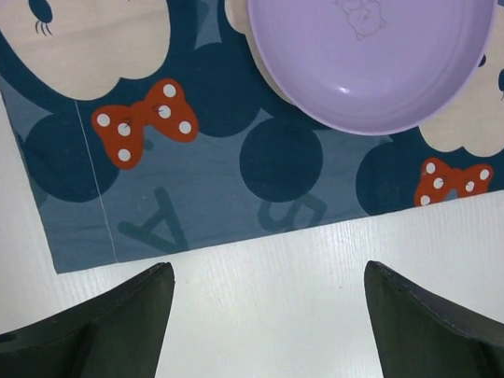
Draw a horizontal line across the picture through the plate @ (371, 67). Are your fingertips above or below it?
Below.
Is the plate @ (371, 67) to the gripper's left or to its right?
Right.
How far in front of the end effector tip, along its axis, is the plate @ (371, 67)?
0.216 m.
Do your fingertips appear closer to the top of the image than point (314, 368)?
Yes.
